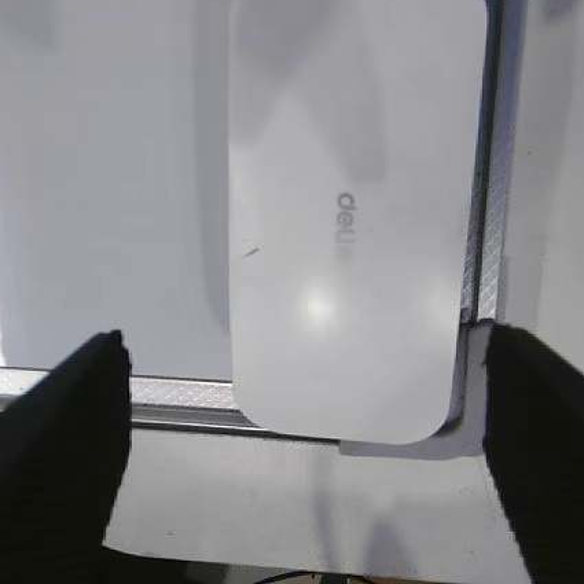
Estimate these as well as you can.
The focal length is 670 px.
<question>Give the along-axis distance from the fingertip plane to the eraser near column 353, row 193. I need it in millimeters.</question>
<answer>Roughly 59 mm ahead of the tips.</answer>
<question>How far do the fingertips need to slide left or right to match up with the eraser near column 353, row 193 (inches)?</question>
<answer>My estimate is 0.5 in right.</answer>
